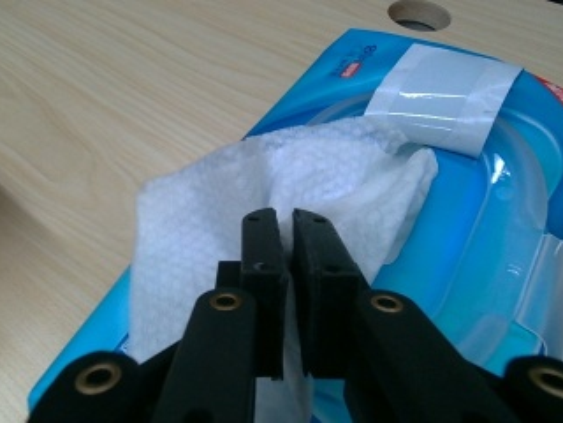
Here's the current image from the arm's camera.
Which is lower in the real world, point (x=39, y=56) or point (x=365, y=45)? point (x=39, y=56)
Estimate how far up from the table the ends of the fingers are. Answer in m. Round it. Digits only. 0.07
